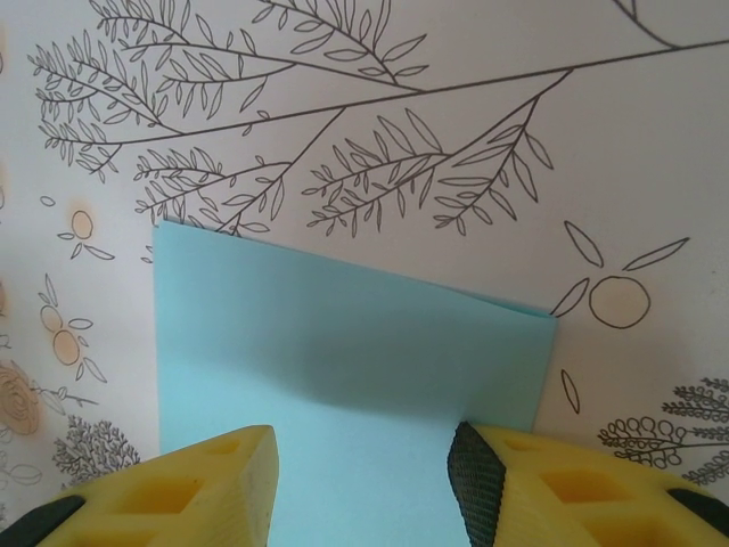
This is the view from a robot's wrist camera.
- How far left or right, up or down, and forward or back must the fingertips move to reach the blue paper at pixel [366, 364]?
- 0.1 inches to the left / 0.5 inches up / 0.4 inches forward.
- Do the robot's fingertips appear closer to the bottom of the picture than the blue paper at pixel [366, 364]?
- Yes.
